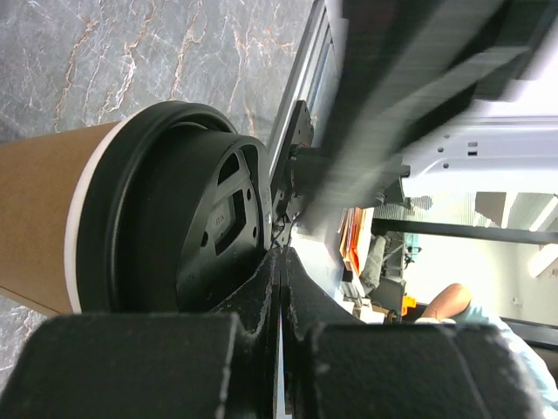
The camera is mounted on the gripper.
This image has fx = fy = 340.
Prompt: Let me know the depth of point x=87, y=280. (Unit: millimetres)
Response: Around 84 millimetres.

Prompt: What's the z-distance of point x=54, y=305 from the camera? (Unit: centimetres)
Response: Around 9.9 centimetres.

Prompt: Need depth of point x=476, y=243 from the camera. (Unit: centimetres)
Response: Around 484.0 centimetres.

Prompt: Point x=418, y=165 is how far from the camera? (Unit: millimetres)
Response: Around 351 millimetres.

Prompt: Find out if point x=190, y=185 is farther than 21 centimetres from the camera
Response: No.

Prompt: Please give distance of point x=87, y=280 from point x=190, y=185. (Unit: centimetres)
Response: Around 3.4 centimetres.

